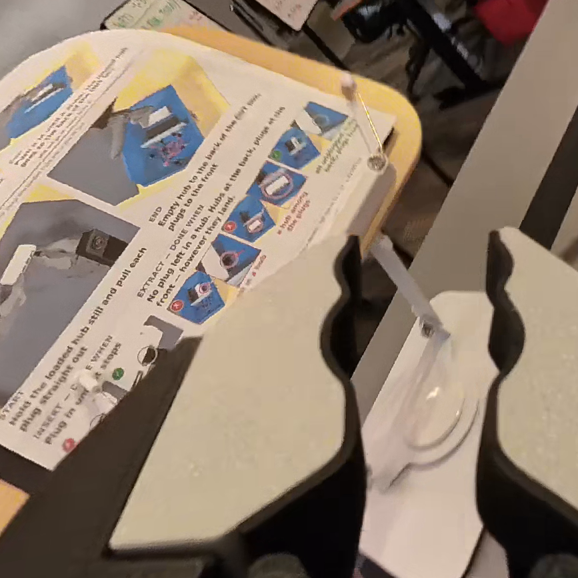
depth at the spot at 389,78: 3841 mm.
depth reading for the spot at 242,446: 77 mm.
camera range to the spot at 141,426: 84 mm.
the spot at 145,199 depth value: 372 mm.
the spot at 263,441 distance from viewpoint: 77 mm.
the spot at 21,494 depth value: 317 mm.
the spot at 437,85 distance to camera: 2956 mm.
